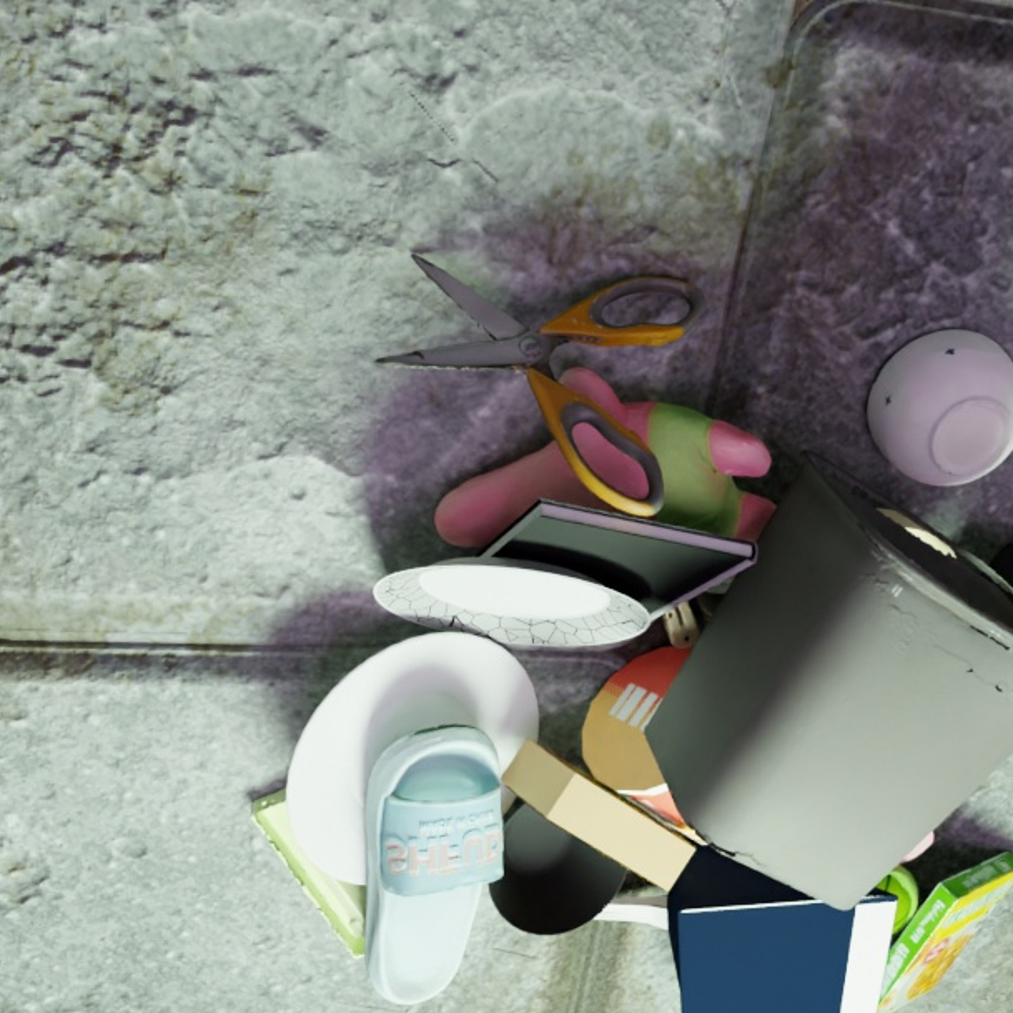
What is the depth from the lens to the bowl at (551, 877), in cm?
122.5
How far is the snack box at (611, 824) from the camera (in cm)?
115.5
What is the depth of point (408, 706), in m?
1.126
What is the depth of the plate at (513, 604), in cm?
104.9
